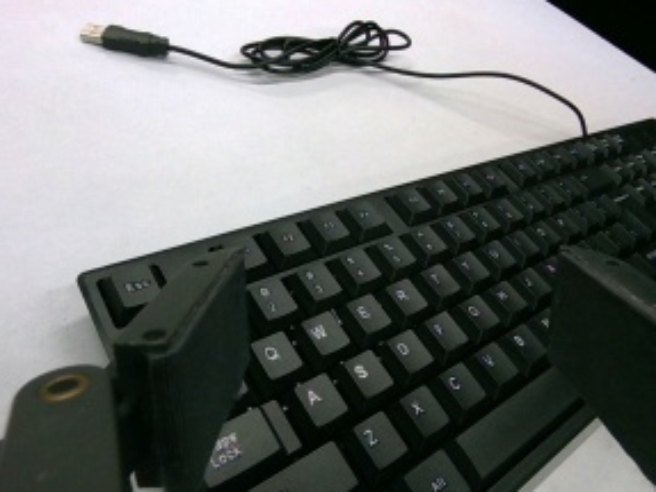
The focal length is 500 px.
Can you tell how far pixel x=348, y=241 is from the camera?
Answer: About 19.8 centimeters.
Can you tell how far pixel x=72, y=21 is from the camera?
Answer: About 29.6 centimeters.
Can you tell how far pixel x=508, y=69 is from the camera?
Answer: About 42.4 centimeters.
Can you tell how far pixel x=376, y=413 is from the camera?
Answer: About 15.7 centimeters.
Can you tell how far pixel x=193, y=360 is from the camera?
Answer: About 7.2 centimeters.
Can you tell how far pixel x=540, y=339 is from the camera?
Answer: About 18.9 centimeters.
